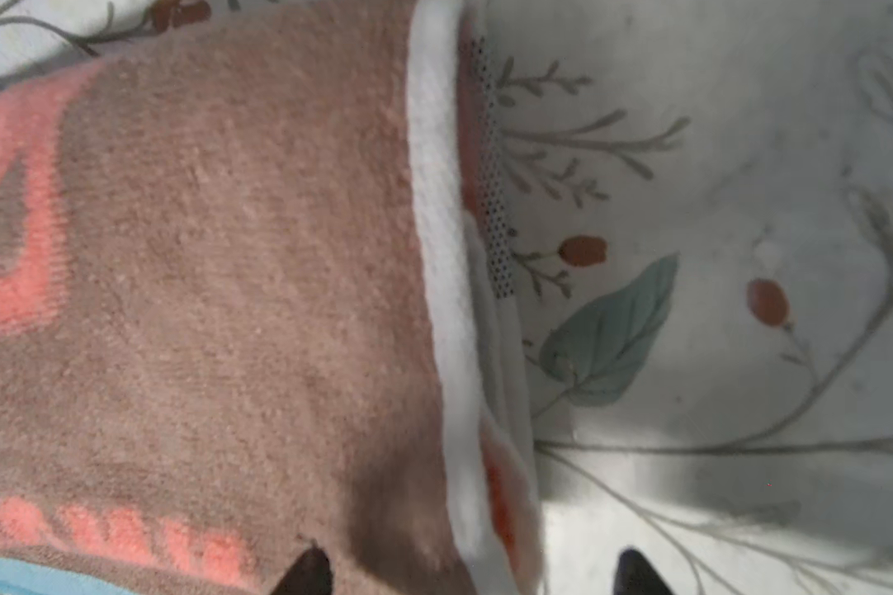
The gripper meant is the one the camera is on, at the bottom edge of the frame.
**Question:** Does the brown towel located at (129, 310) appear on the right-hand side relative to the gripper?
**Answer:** no

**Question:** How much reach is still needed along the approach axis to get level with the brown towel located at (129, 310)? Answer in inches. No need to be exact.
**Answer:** around 1 inch

